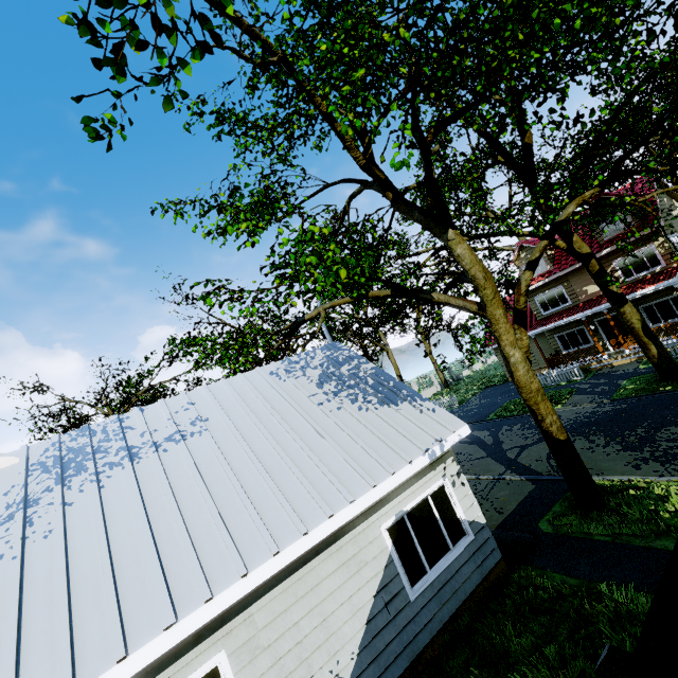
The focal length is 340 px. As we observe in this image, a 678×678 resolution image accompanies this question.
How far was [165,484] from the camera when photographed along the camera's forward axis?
19.6 feet

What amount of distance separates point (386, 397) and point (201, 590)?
5.26 m

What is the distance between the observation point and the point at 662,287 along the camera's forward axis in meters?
17.3

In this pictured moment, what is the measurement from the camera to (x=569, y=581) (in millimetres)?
6578

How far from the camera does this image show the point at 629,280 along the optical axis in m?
19.8

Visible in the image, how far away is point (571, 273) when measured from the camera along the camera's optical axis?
2212 cm

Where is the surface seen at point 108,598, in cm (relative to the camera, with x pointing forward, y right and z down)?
(443, -301, 339)

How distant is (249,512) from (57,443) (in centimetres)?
438

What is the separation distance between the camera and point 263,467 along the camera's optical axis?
636 cm

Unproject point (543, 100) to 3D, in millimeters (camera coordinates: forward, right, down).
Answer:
(6625, 4006, -4669)

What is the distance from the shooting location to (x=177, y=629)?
13.9 feet

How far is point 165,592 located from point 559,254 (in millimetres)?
27103

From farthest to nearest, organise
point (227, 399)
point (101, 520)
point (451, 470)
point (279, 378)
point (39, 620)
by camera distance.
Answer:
1. point (279, 378)
2. point (227, 399)
3. point (451, 470)
4. point (101, 520)
5. point (39, 620)

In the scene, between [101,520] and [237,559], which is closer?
[237,559]

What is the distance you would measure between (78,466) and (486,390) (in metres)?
28.5

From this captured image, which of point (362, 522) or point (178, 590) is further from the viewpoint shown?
point (362, 522)

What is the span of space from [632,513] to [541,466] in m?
4.41

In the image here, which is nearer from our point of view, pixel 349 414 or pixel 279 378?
pixel 349 414

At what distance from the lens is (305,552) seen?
18.5 feet

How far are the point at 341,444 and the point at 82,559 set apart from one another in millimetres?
4426

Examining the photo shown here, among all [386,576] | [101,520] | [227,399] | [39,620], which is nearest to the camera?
[39,620]

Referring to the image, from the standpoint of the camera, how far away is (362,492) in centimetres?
600

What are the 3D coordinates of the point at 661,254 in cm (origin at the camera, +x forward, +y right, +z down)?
(1847, 1757, -459)
